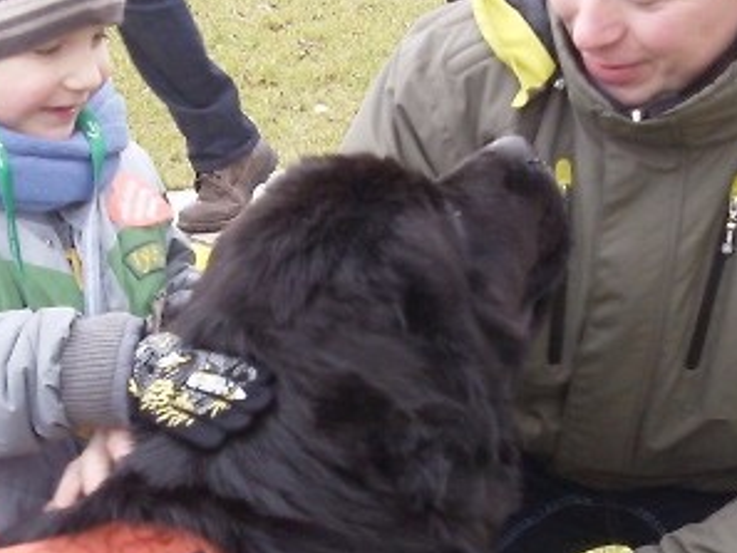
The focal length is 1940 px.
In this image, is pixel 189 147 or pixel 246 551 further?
pixel 189 147

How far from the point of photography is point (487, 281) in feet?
7.56

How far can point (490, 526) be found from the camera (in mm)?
2286

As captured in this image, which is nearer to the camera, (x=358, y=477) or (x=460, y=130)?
(x=358, y=477)

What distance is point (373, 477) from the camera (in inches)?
83.8

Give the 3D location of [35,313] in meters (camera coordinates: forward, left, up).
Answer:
(2.32, 0.40, -0.04)

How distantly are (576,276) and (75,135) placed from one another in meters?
0.74

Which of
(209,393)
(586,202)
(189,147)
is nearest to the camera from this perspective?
(209,393)

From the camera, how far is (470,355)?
2.21 meters

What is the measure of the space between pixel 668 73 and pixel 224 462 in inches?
33.6

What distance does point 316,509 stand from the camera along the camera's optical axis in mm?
2108

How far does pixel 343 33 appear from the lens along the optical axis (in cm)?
894

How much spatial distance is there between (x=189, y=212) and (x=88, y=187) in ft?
11.9

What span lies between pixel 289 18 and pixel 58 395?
23.5 feet

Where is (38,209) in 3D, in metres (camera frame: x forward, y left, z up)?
(2.70, 0.46, 0.09)

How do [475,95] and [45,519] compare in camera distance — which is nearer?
[45,519]

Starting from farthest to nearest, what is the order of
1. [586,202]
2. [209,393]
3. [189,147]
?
[189,147] → [586,202] → [209,393]

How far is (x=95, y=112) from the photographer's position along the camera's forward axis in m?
2.85

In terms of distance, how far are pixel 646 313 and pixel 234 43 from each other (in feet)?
20.8

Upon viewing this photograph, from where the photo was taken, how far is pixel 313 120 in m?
7.53

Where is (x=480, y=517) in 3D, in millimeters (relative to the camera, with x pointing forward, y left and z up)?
(2249, -130, -279)

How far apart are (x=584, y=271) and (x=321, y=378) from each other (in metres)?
0.66

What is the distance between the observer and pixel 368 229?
2220 mm
